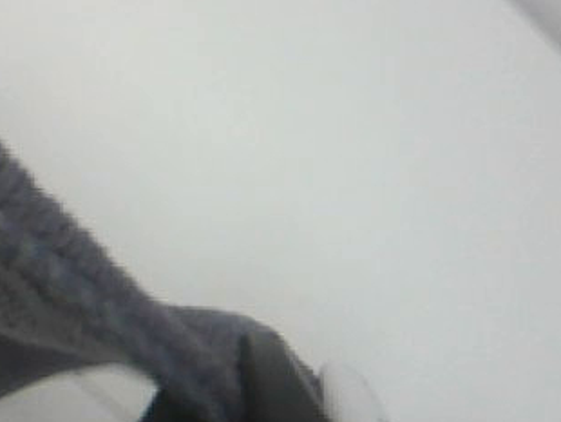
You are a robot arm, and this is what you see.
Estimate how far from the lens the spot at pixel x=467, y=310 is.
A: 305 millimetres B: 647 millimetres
B: 647 millimetres
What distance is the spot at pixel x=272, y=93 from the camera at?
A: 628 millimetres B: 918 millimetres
A: 628 millimetres
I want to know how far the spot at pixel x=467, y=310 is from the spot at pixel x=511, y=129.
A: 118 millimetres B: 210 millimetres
B: 210 millimetres
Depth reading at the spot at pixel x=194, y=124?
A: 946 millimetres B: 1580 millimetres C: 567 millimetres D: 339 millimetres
C: 567 millimetres
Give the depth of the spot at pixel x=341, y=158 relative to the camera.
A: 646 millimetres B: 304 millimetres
A: 646 millimetres
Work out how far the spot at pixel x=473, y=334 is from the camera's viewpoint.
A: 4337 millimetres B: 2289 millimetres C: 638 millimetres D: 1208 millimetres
C: 638 millimetres
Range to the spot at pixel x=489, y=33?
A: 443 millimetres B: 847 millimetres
B: 847 millimetres
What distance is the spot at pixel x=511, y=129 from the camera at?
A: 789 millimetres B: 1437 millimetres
A: 789 millimetres
